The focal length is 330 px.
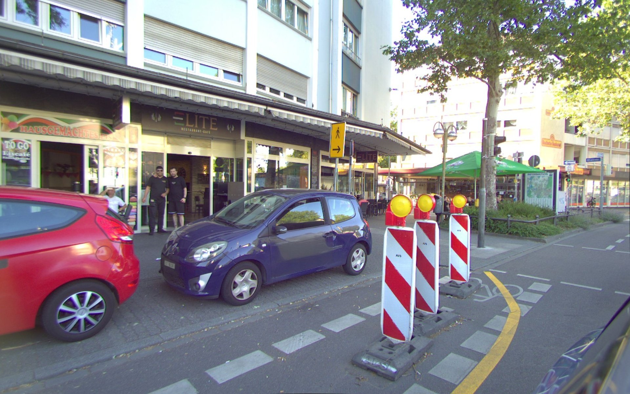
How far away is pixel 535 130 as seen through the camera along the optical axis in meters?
28.9

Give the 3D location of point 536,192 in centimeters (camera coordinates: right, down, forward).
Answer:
(1075, -3, 1551)

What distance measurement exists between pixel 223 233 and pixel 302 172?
9.70 meters

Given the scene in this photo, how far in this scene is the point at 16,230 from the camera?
2.96m

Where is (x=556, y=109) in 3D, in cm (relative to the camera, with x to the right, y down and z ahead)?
(1904, -628, 2527)

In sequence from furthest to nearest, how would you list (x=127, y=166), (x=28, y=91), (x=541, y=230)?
(x=541, y=230)
(x=127, y=166)
(x=28, y=91)

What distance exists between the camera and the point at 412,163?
3430cm

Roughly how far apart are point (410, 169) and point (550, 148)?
1226 cm

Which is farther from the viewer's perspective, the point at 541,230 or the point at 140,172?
the point at 541,230

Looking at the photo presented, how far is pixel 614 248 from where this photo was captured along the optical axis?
858 centimetres

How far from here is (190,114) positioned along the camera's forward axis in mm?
9581

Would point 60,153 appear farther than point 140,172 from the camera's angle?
Yes

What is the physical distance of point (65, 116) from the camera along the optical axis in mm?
7649

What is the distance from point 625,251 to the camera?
8.12 m

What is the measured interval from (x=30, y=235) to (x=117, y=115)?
565 centimetres

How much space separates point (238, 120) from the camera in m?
10.6

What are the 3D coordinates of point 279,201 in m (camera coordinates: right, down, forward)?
(-0.48, 0.12, 4.90)

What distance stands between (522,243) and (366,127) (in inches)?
233

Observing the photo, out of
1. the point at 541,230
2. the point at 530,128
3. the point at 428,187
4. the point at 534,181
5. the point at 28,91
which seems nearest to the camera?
the point at 28,91

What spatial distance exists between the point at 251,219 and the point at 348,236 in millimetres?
1767

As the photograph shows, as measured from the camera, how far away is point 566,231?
11.0 m

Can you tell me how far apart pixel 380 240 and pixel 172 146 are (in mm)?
6798

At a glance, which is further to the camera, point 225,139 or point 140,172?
point 225,139
